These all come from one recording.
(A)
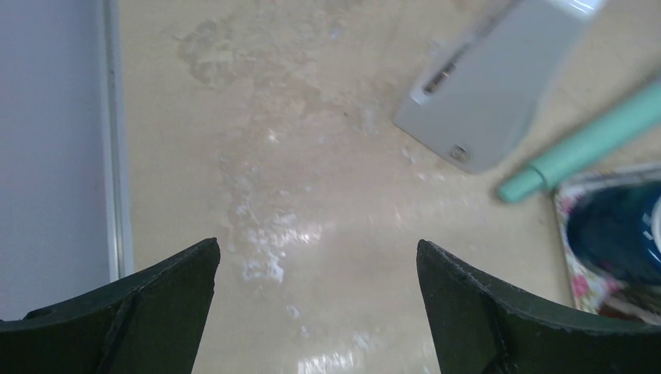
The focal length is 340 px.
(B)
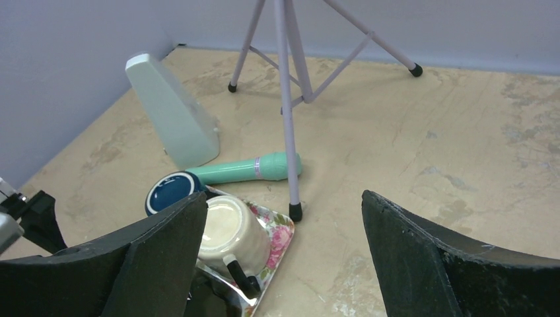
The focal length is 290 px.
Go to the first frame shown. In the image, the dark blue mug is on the right.
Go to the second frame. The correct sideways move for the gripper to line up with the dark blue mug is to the left.
